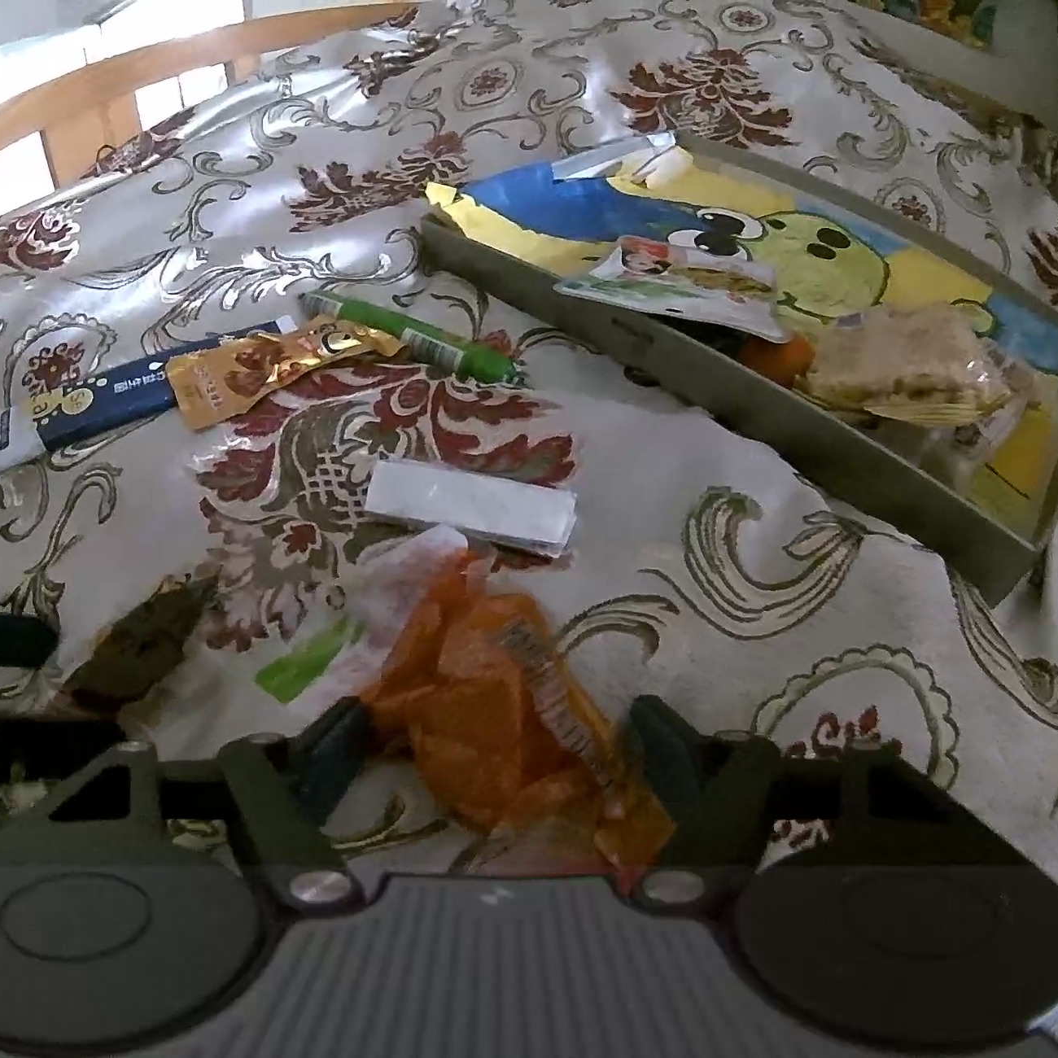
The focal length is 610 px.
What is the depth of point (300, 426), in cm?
23.0
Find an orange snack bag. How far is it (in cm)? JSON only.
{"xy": [511, 744], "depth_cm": 13.7}
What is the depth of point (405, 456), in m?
0.219
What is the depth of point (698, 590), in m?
0.175
